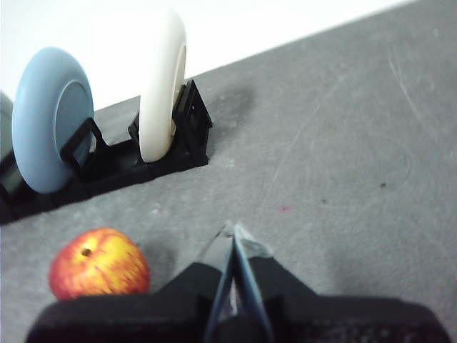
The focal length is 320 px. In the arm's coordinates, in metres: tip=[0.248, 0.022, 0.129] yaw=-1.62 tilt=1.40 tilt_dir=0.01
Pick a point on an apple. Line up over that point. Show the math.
Apple: at (101, 262)
Going straight down, the gripper lands: below the image
Error right in the image ≈ -0.127 m
Error up in the image ≈ 0.074 m
Image right, in the arm's axes = (cos(yaw), sin(yaw)) = (cos(-1.62), sin(-1.62)) = (-0.049, -0.999)
Image up, in the arm's axes = (-sin(yaw), cos(yaw)) = (0.999, -0.049)
Move = error right · image right + error up · image up = -0.127 · (-0.049, -0.999) + 0.074 · (0.999, -0.049) = (0.080, 0.123) m
Goal = tip + move = (0.248, 0.022) + (0.080, 0.123) = (0.328, 0.145) m
Distance to move = √(0.080² + 0.123²) = 0.147 m
Already lined up (within 0.02 m)? 0.147 ≥ 0.02, so no
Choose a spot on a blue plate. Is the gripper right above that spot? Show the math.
Blue plate: at (53, 103)
Going straight down, the gripper lands: below the image
Error right in the image ≈ -0.220 m
Error up in the image ≈ 0.277 m
Image right, in the arm's axes = (cos(yaw), sin(yaw)) = (cos(-1.62), sin(-1.62)) = (-0.049, -0.999)
Image up, in the arm's axes = (-sin(yaw), cos(yaw)) = (0.999, -0.049)
Move = error right · image right + error up · image up = -0.220 · (-0.049, -0.999) + 0.277 · (0.999, -0.049) = (0.288, 0.206) m
Goal = tip + move = (0.248, 0.022) + (0.288, 0.206) = (0.536, 0.228) m
Distance to move = √(0.288² + 0.206²) = 0.354 m
Lined up (within 0.02 m)? 0.354 ≥ 0.02, so no
